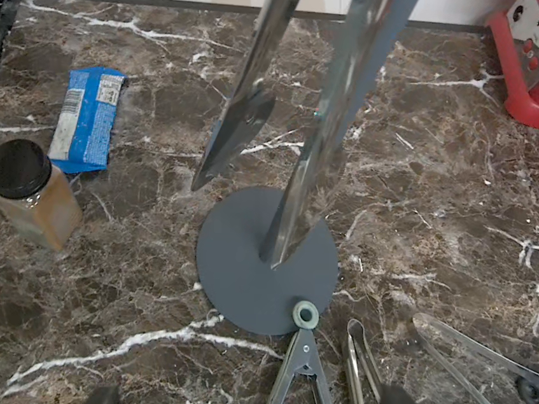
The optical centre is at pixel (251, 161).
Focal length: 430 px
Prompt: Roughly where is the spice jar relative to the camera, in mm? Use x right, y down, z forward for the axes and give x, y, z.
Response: (-160, 18, 315)

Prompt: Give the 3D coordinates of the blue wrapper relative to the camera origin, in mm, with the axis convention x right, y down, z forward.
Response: (-173, -13, 432)

